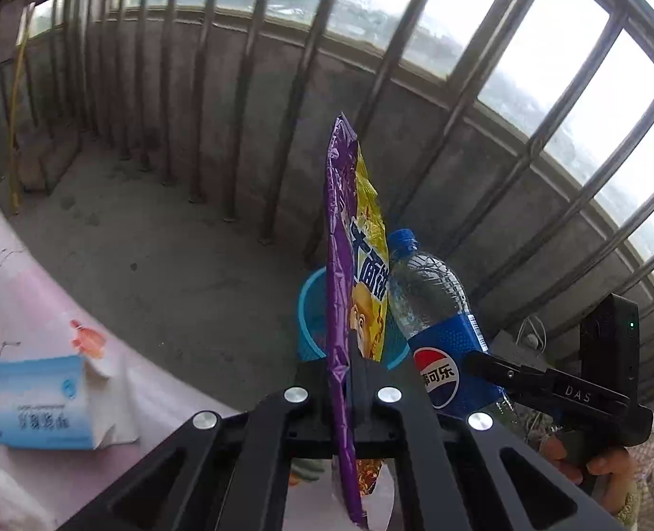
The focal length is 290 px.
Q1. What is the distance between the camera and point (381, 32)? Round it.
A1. Approximately 16 inches.

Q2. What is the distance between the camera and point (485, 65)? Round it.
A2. Approximately 16 inches.

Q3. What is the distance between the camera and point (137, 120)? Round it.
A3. Approximately 31 inches.

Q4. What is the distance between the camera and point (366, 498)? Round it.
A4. Approximately 7 inches.

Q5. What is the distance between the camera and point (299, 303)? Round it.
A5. Approximately 22 inches.

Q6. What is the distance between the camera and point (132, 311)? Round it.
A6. Approximately 25 inches.

